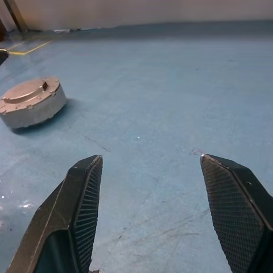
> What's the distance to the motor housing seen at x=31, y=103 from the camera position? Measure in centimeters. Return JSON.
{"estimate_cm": 29.1}
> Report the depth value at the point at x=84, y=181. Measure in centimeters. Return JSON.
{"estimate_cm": 7.6}
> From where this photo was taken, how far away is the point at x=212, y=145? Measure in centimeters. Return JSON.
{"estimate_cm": 22.7}
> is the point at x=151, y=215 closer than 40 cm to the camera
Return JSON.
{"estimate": true}
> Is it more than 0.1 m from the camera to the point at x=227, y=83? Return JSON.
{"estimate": true}
